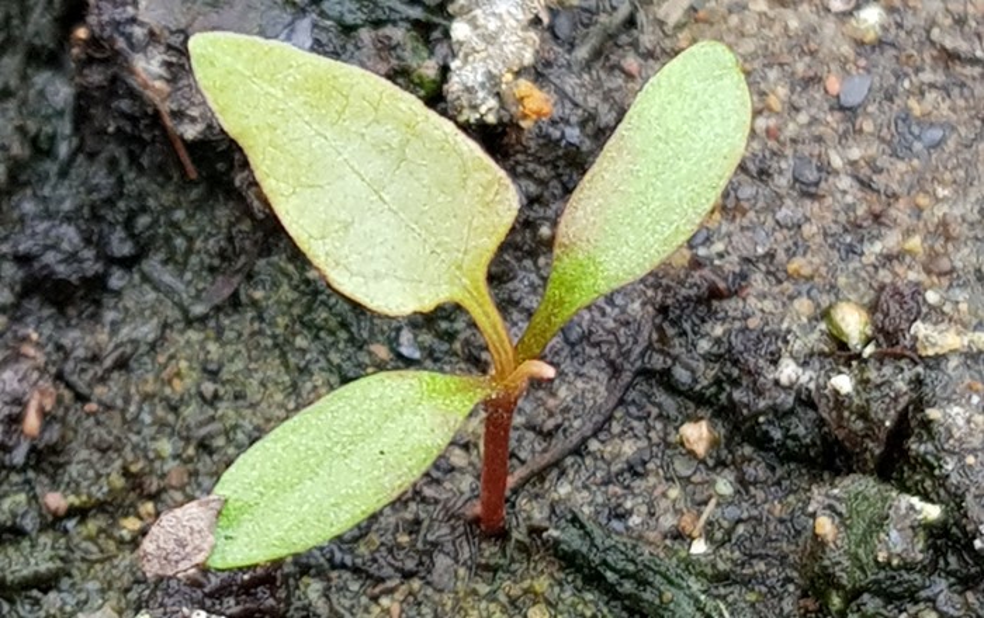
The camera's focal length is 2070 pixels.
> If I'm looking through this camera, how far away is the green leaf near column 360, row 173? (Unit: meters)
roughly 0.07 m
